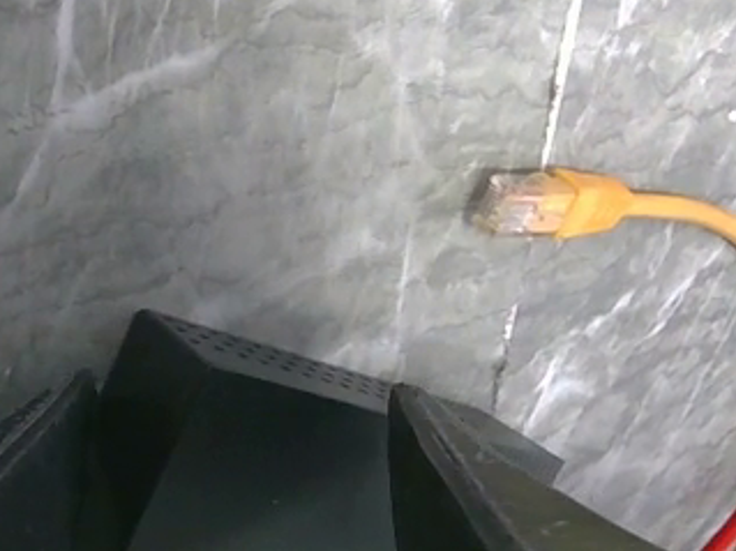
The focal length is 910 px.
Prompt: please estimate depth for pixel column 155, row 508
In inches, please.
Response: The estimated depth of pixel column 155, row 508 from the camera is 5.3 in.

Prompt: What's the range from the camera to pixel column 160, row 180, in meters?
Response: The depth of pixel column 160, row 180 is 0.146 m.

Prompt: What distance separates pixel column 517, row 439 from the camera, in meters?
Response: Seen from the camera, pixel column 517, row 439 lies at a depth of 0.194 m.

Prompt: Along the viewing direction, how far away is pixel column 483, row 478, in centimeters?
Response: Pixel column 483, row 478 sits 10.2 cm from the camera.

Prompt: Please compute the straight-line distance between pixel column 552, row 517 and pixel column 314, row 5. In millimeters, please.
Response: The Euclidean distance from pixel column 552, row 517 to pixel column 314, row 5 measures 97 mm.

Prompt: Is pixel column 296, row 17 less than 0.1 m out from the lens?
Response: no

